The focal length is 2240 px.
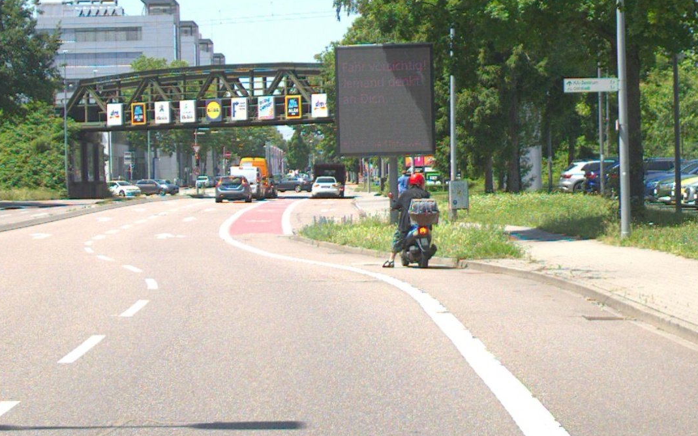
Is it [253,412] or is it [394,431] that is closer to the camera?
[394,431]

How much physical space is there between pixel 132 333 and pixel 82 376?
472cm

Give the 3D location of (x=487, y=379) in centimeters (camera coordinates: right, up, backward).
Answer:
(102, -119, -1648)

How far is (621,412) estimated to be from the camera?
554 inches

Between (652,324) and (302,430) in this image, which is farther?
(652,324)

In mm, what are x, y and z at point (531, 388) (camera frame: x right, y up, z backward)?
(1280, -1187, -15689)

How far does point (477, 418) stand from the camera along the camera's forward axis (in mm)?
13858

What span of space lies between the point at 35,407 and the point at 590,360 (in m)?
5.35

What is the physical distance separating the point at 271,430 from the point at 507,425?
1.43 meters

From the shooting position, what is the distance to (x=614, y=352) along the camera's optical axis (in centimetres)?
1881

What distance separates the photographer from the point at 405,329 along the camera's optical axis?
21.7 metres

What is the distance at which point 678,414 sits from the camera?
46.0 ft

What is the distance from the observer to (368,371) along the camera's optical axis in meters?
17.2

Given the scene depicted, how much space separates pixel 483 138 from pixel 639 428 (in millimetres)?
66880

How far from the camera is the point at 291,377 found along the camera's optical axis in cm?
1669

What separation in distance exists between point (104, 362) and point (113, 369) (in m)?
0.59

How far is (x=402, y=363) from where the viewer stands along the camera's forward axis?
58.3ft

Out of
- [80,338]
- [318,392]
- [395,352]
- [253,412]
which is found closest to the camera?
[253,412]

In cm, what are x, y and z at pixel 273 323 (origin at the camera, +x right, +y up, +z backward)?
(-76, -106, -2254)

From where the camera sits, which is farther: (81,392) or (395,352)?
(395,352)

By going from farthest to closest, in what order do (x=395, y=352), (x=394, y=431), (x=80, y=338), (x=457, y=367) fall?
(x=80, y=338)
(x=395, y=352)
(x=457, y=367)
(x=394, y=431)

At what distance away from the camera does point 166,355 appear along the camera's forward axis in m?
18.7

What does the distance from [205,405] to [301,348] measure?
477 centimetres
